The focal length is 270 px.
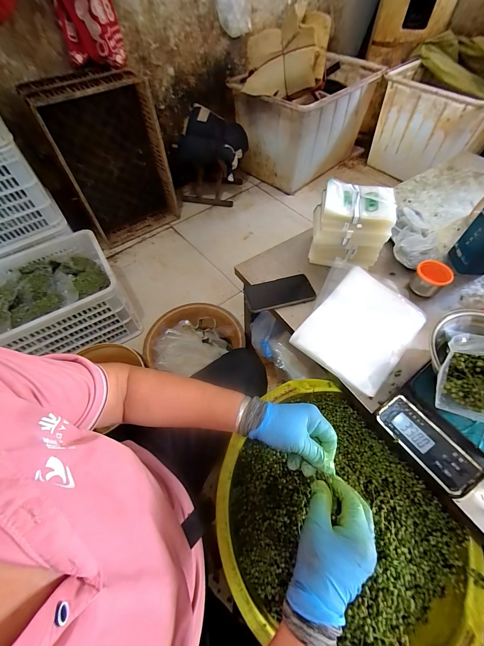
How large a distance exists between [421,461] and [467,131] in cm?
175.0

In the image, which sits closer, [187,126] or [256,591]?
[256,591]

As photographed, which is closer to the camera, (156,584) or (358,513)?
(156,584)

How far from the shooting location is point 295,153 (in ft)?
4.529

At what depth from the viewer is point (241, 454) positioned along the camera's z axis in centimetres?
48.0

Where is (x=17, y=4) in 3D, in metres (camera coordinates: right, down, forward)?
(-0.717, -1.018, 0.852)

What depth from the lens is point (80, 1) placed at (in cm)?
84.0

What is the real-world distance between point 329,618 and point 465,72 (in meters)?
2.490

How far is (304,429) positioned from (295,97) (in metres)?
1.491

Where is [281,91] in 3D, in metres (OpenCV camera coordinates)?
(0.190, -1.101, 1.269)

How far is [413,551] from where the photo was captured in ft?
1.256

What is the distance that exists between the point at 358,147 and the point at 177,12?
1.352 metres

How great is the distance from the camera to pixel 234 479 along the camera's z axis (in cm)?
48.1

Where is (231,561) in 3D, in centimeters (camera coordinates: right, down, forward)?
(-1.5, 35.9, 40.1)

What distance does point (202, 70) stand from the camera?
4.204 ft

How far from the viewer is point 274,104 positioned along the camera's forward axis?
1.249 meters

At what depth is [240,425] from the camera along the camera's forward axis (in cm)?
35.8

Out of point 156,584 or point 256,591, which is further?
point 256,591

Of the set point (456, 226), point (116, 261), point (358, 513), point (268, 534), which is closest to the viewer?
point (358, 513)

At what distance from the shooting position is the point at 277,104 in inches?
49.11

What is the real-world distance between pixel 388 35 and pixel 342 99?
0.815m

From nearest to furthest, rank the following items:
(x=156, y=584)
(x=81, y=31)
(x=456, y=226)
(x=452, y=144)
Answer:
(x=156, y=584) → (x=456, y=226) → (x=81, y=31) → (x=452, y=144)

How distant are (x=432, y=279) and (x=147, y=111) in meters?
1.168
